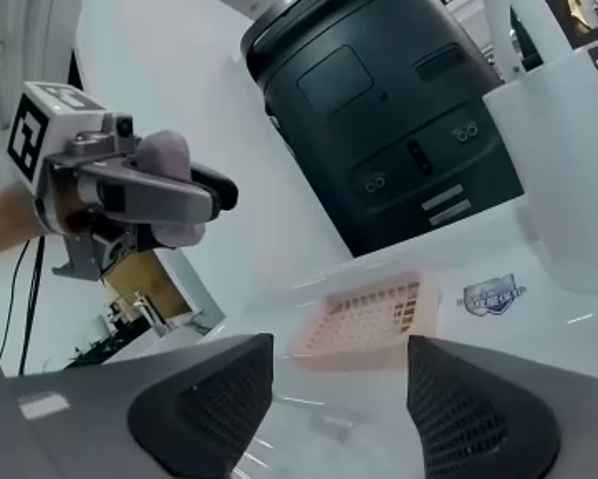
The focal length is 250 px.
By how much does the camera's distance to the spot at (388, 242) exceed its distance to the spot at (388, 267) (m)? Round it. 0.36 metres
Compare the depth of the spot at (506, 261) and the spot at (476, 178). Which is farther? The spot at (476, 178)
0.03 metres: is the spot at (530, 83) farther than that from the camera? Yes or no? Yes
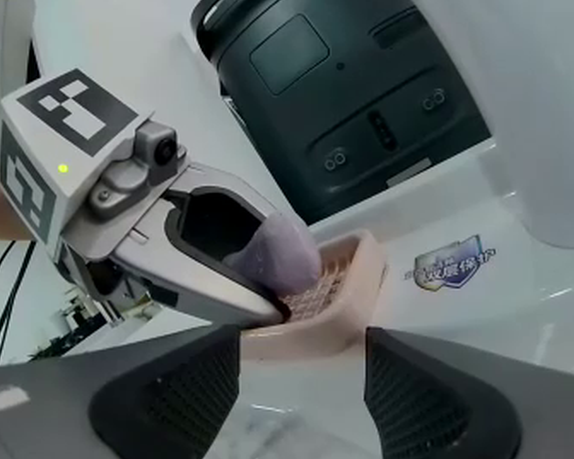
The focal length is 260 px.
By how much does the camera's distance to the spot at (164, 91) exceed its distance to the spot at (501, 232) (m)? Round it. 0.32 metres
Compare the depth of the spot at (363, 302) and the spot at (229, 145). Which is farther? The spot at (229, 145)
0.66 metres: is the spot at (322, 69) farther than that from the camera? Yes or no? No
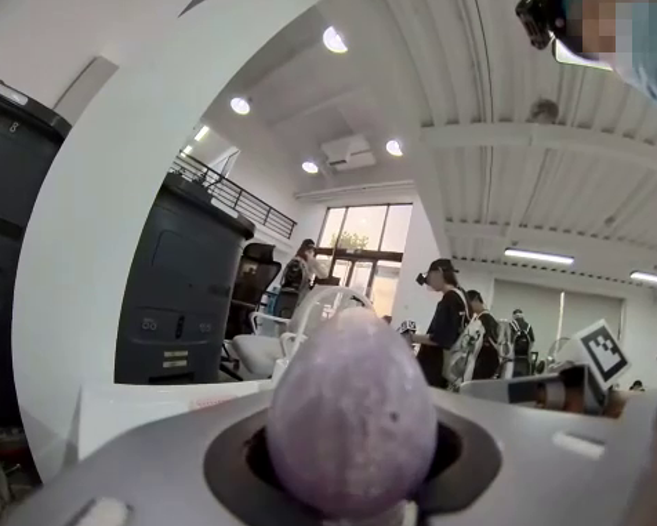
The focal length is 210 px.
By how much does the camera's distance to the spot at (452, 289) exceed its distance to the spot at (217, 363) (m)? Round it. 0.28 metres
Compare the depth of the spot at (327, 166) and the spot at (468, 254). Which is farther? The spot at (327, 166)
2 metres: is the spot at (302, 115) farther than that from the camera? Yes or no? Yes
